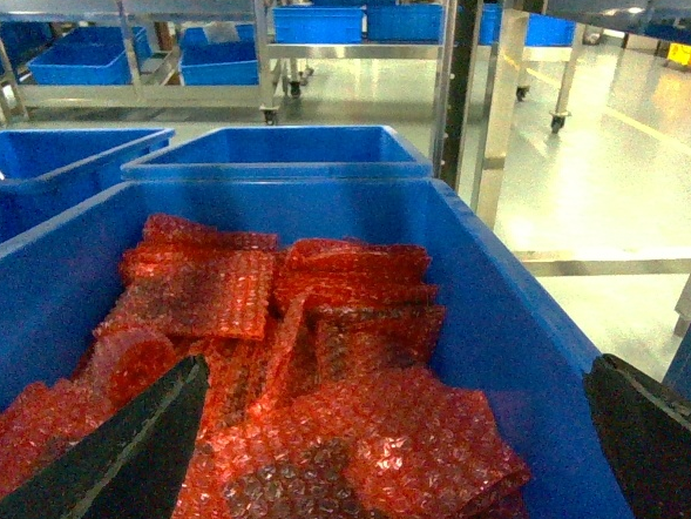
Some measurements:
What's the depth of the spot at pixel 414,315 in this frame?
16.7 in.
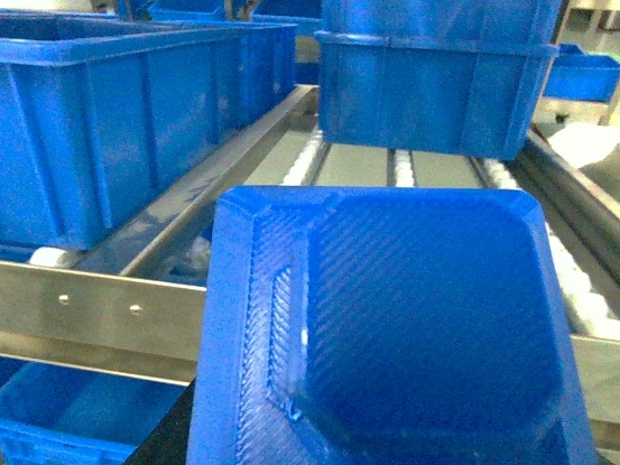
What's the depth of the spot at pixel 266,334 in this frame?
2.6 in.
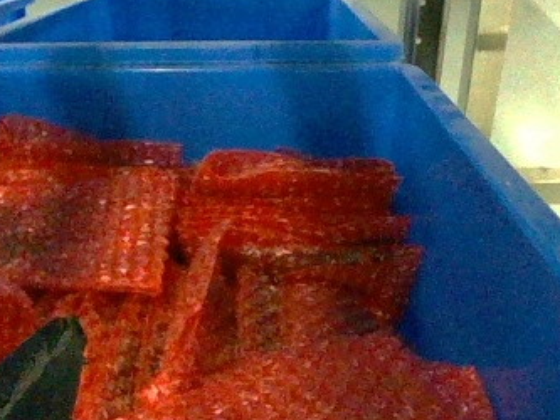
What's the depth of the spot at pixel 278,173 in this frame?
17.1 in.
